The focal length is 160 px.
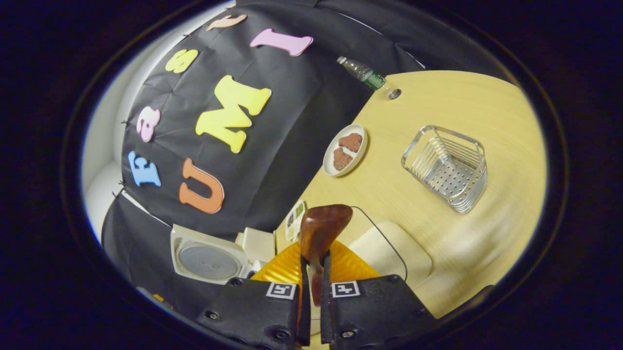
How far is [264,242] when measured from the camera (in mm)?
638

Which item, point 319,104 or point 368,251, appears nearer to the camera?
point 368,251

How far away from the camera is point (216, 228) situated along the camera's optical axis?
775 millimetres

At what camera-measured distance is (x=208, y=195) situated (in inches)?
28.34

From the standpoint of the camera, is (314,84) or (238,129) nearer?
(314,84)

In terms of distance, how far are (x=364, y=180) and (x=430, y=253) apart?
267mm

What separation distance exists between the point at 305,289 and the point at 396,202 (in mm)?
269

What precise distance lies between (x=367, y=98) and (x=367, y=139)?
0.328 m

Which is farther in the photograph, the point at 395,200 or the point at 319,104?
the point at 319,104

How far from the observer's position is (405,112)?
344 mm

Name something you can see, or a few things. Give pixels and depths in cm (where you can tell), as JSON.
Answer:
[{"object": "bottle", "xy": [367, 76], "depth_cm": 33.8}, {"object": "plate", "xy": [345, 149], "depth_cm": 53.5}, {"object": "wooden spoon", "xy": [320, 236], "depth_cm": 8.1}, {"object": "rice cooker", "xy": [209, 255], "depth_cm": 29.8}, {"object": "small divided dish", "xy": [295, 221], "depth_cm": 60.3}, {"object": "wire chopstick holder", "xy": [447, 167]}]

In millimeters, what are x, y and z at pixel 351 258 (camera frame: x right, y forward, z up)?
(27, 95, -65)

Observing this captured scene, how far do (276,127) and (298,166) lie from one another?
0.222m

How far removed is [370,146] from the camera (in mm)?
432

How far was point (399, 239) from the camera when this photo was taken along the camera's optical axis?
0.211 metres

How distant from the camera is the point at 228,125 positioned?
0.619 m

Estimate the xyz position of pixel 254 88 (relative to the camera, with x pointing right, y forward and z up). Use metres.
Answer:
(-0.259, 0.556, 0.451)

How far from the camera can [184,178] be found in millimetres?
665
